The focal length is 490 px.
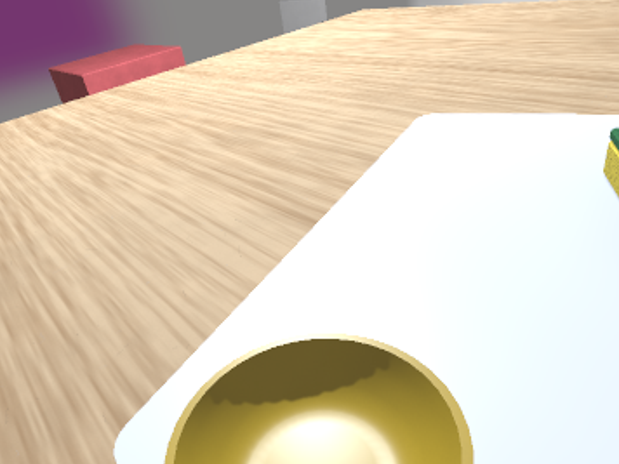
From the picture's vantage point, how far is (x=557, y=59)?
20.20 inches

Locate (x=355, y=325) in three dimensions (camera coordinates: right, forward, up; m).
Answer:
(0.019, 0.211, -0.041)

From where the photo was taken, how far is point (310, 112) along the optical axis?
0.492m

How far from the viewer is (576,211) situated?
26.6 cm

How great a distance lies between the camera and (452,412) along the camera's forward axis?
143 millimetres

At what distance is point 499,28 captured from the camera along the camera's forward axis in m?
0.684

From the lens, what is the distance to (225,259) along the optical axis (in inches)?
10.75

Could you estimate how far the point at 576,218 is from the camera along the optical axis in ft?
0.853

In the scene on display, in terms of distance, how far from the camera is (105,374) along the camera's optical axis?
0.672ft

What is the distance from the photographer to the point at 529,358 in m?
0.183
